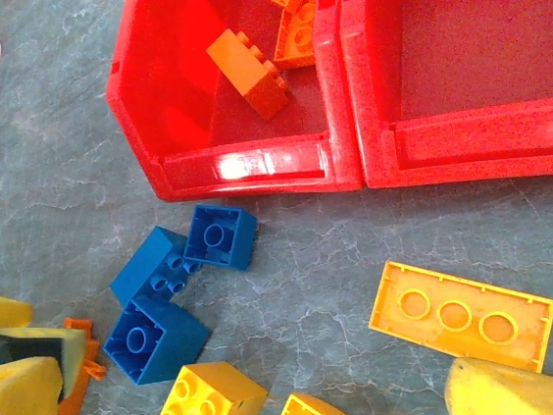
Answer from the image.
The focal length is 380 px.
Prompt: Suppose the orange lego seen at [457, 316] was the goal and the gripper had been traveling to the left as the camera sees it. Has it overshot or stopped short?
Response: overshot

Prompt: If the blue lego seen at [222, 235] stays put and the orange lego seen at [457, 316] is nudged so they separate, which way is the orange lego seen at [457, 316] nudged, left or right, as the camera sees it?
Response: right

